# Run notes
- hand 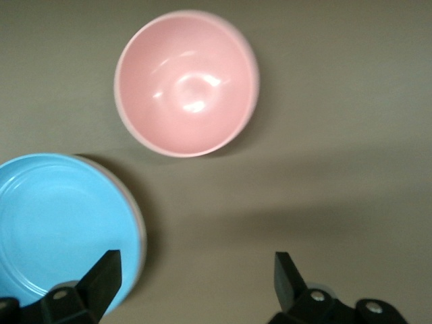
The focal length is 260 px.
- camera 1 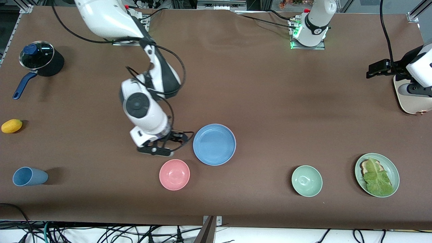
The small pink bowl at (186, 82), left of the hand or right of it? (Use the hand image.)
left

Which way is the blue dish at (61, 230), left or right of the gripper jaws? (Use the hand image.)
left

